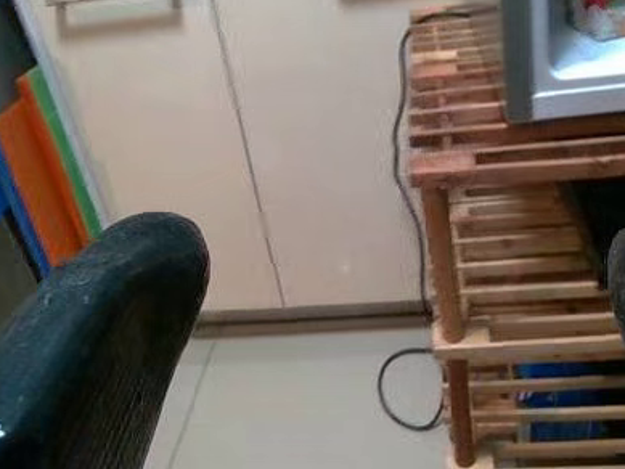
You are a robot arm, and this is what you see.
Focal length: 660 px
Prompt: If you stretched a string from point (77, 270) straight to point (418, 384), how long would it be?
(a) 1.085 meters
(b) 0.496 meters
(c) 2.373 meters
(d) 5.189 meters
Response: a

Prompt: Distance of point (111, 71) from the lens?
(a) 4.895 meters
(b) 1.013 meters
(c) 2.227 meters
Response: b

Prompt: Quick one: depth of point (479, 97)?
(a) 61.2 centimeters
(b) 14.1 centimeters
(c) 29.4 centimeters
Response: a

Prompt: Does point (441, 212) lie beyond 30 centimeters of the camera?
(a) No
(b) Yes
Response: b

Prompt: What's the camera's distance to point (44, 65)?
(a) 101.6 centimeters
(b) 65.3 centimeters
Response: a

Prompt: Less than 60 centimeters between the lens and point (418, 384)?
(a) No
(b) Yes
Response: a

